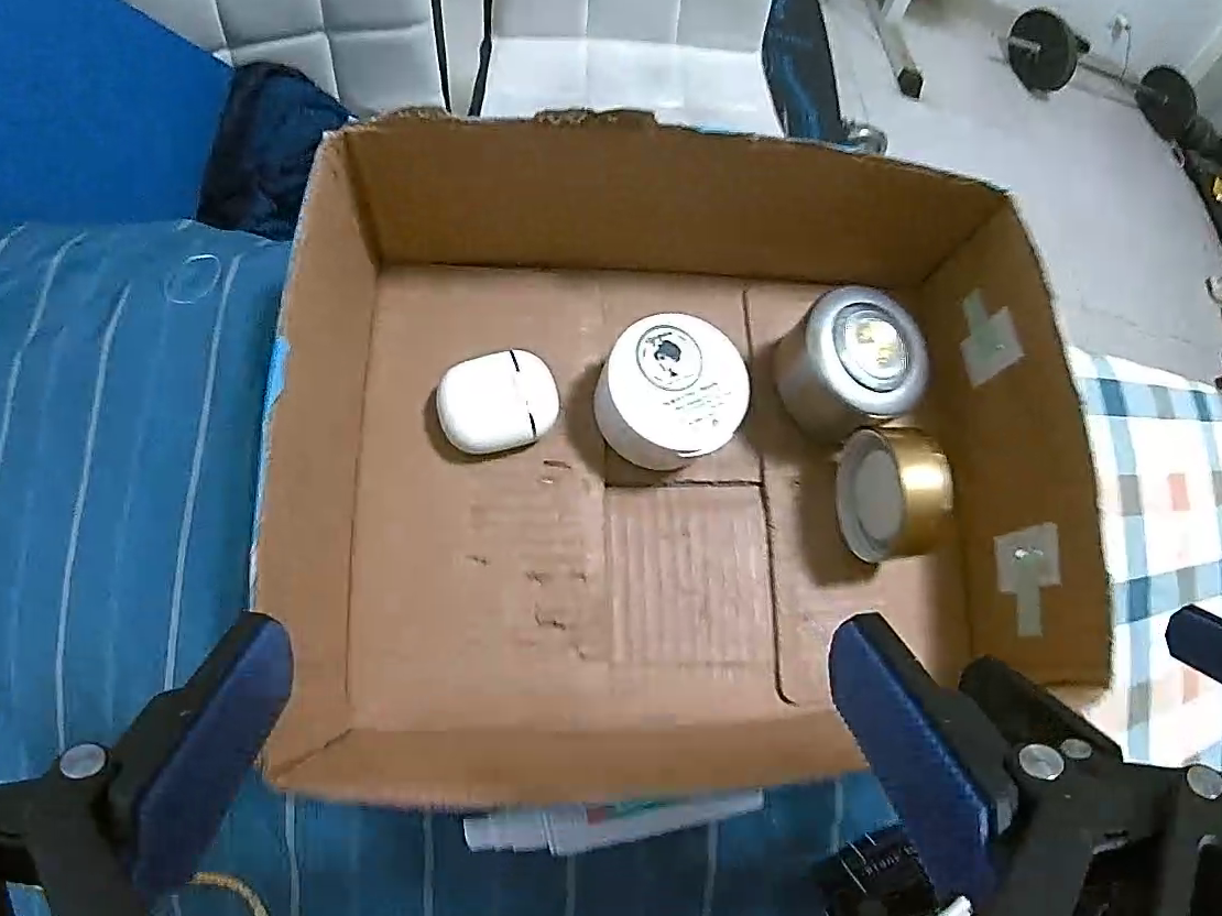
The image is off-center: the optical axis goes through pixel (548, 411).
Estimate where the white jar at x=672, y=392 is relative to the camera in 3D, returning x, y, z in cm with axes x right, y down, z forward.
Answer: (5.1, -1.1, 29.3)
